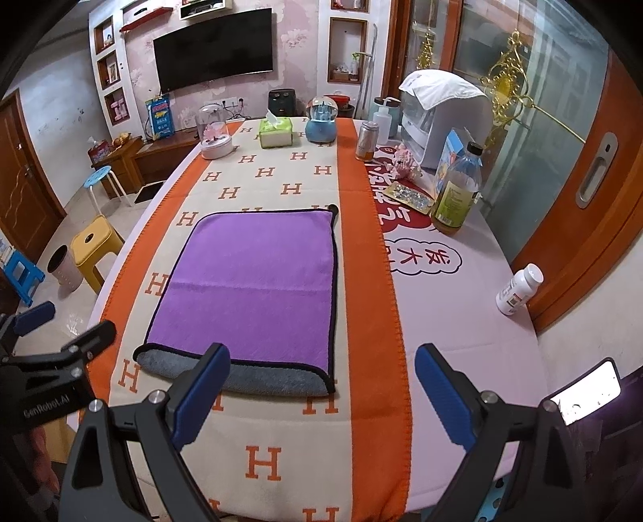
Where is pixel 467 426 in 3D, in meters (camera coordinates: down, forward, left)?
(0.053, 0.063, -0.050)

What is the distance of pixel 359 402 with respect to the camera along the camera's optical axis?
10.98 inches

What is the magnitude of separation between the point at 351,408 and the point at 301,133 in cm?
81.0

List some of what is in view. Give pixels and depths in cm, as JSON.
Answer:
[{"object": "can", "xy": [368, 140], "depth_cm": 57.3}, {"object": "pill bottle", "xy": [518, 289], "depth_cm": 31.0}, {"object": "white appliance", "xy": [442, 117], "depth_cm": 47.6}]

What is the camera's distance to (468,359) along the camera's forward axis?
0.312 m

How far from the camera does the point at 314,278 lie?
0.385 metres

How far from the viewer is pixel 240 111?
1.782 metres

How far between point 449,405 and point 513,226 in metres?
0.683

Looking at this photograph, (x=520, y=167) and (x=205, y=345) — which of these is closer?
(x=205, y=345)

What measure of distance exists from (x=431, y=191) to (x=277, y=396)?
0.573 metres

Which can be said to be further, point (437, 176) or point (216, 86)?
point (216, 86)

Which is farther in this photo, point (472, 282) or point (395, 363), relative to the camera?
point (472, 282)

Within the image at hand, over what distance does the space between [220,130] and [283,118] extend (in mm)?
209

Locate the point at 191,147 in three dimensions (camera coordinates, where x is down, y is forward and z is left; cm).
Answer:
(-109.2, 166.7, 112.1)

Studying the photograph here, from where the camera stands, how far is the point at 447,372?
88 mm

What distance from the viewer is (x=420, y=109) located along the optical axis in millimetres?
548

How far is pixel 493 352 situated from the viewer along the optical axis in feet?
1.039

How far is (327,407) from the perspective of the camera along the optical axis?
27.5cm
